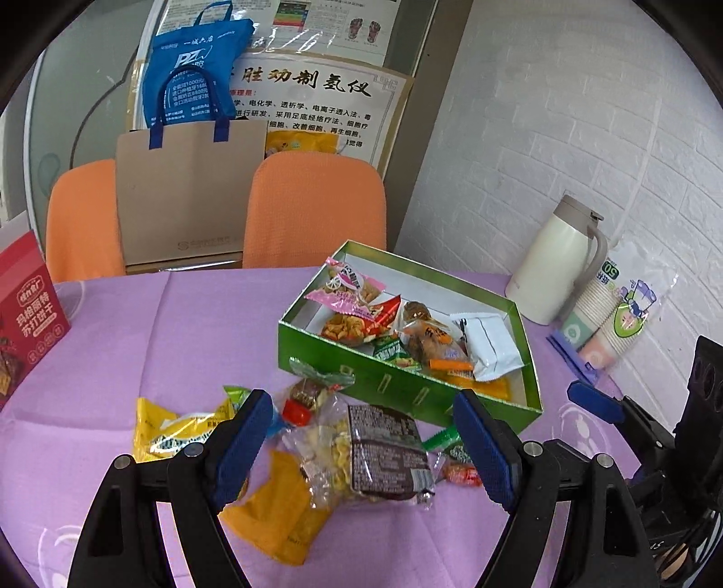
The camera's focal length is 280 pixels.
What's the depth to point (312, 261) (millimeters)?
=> 674 mm
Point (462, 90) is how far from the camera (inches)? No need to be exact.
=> 26 in
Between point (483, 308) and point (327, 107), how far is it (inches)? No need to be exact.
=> 31 in
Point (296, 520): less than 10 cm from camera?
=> nope
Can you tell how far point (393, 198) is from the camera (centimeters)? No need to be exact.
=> 104 cm
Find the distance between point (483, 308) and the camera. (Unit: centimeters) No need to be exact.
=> 40 cm
